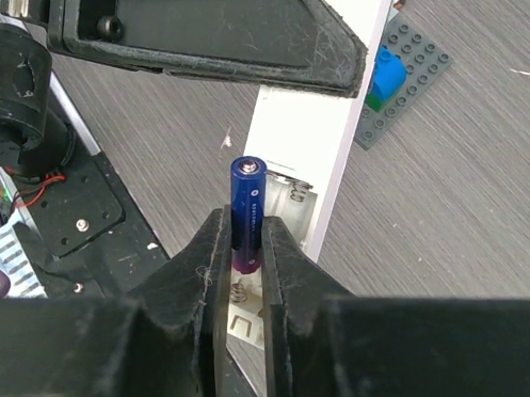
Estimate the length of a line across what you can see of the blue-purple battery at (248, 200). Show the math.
Actual size ≈ 3.5 cm
Edges: (248, 157), (248, 273)
Size in the image = 273 - 157 = 116 px
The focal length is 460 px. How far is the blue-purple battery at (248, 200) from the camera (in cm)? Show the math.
Depth = focal length × actual size / size in the image = 460 × 3.5 / 116 = 13.9 cm
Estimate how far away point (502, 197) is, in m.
0.403
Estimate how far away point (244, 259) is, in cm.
13.8
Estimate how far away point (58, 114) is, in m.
0.442
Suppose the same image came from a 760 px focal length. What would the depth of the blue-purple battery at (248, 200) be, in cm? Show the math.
Depth = focal length × actual size / size in the image = 760 × 3.5 / 116 = 22.9 cm
